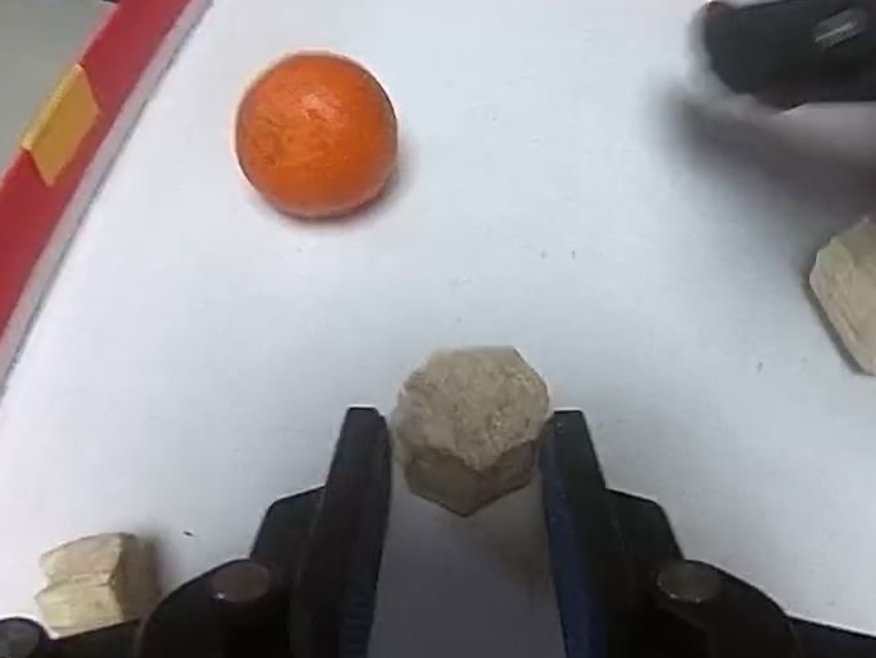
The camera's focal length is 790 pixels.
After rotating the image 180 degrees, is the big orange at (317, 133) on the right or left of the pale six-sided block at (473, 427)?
Right.
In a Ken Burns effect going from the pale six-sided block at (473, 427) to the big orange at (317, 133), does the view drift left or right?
Left.
